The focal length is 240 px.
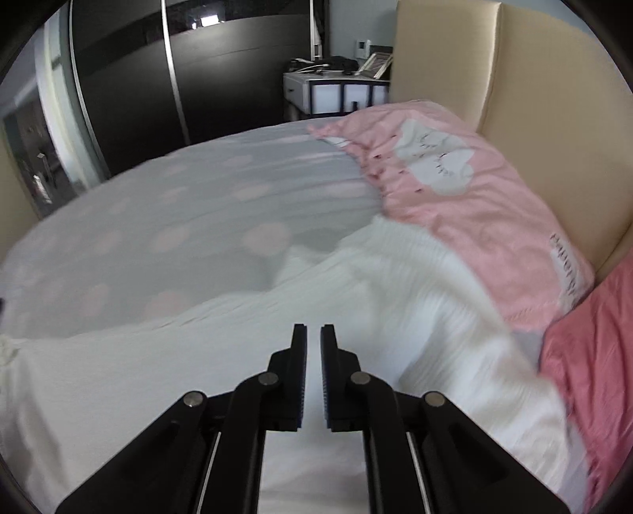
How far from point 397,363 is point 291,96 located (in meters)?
1.202

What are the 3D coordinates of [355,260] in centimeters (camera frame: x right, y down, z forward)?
(4.5, -0.5, 25.3)

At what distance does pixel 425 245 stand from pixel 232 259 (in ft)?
0.863

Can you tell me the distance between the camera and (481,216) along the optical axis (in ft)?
1.053

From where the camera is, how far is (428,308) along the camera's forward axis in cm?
18.0

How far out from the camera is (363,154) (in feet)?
1.634

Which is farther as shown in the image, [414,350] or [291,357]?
[414,350]

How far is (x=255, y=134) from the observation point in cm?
65.2

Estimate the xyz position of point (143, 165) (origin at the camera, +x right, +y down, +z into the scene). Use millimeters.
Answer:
(-561, -332, 611)

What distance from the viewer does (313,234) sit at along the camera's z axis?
36.4 cm

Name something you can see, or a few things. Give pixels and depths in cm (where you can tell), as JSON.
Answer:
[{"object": "pink pillow", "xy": [475, 206], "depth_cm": 33.4}, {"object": "white garment", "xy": [415, 316], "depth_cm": 18.3}, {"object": "white nightstand", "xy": [336, 93], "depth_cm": 77.4}, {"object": "darker pink cushion", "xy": [594, 356]}, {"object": "beige headboard", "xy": [534, 79]}]

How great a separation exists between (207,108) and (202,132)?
174mm

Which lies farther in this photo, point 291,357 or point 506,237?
point 506,237

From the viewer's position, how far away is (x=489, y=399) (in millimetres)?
132

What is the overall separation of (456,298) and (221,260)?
0.987ft

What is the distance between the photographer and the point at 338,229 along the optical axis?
0.369 meters

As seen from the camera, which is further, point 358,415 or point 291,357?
point 291,357

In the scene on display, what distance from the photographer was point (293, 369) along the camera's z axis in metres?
0.078
